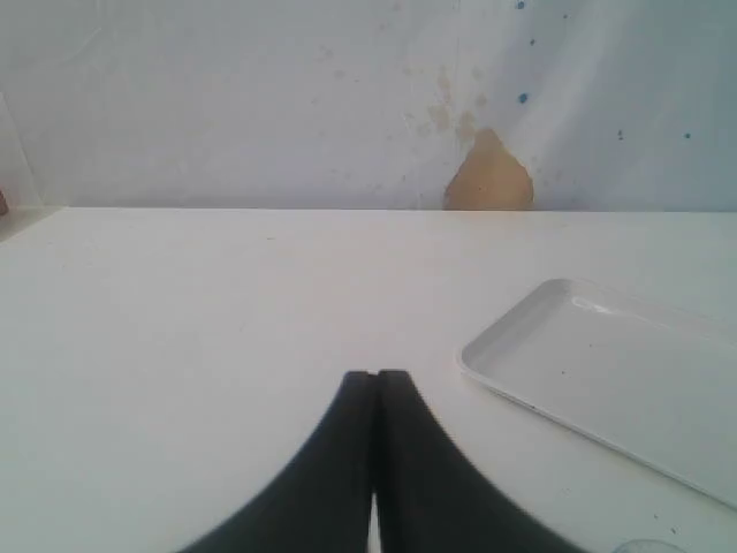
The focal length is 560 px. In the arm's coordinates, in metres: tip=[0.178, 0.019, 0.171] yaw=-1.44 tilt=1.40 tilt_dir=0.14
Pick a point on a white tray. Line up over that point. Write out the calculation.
White tray: at (633, 373)
Spot straight below the gripper: below the picture
Offset right in the picture ≈ 0.188 m
Offset up in the picture ≈ 0.230 m
Picture right, in the arm's axes = (cos(yaw), sin(yaw)) = (cos(-1.44), sin(-1.44)) = (0.130, -0.991)
Picture up, in the arm's axes = (-sin(yaw), cos(yaw)) = (0.991, 0.130)
Move = offset right * picture right + offset up * picture up = 0.188 * (0.130, -0.991) + 0.230 * (0.991, 0.130) = (0.252, -0.156) m
Target = tip + move = (0.178, 0.019) + (0.252, -0.156) = (0.430, -0.137) m
Distance to move = sqrt(0.252^2 + (-0.156)^2) = 0.296 m
Lined up before the move (within 0.02 m)? 0.296 >= 0.02, so no
